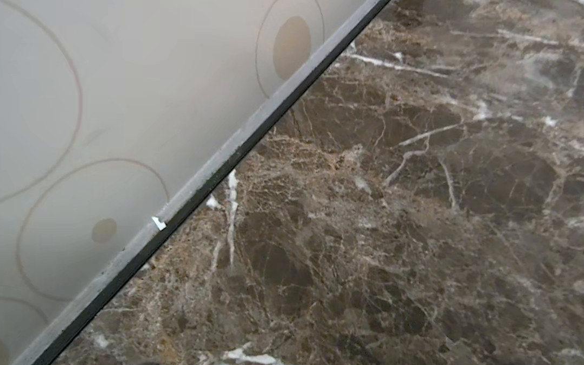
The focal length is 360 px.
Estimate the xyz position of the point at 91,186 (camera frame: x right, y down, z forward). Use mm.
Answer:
(-133, 2, 260)

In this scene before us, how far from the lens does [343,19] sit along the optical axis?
41.0 cm

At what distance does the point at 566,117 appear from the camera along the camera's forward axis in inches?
8.88

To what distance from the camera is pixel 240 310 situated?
20.3cm

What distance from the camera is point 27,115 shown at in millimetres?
217

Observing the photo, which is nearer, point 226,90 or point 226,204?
point 226,204

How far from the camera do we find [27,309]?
0.850 ft

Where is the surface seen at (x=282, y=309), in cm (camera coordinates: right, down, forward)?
(-0.4, 6.4, 19.7)

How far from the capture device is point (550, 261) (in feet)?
0.581

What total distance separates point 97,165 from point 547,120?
304 mm

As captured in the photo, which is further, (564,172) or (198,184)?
(198,184)

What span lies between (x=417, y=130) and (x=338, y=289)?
12.0 cm

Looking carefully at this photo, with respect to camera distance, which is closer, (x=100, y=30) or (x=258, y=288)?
(x=258, y=288)

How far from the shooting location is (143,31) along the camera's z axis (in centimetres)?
24.8

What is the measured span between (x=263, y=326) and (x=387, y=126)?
0.150 m

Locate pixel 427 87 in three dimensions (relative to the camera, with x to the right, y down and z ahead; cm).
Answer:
(10.5, -6.9, 27.0)

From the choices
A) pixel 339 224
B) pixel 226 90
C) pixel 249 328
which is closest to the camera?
pixel 249 328

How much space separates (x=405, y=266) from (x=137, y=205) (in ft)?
0.678

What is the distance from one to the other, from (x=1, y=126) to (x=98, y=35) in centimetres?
6.9

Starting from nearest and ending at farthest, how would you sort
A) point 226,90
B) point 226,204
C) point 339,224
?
point 339,224 → point 226,204 → point 226,90

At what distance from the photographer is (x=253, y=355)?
18.7cm

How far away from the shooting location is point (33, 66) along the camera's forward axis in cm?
21.0

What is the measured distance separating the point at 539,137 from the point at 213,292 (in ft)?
0.730
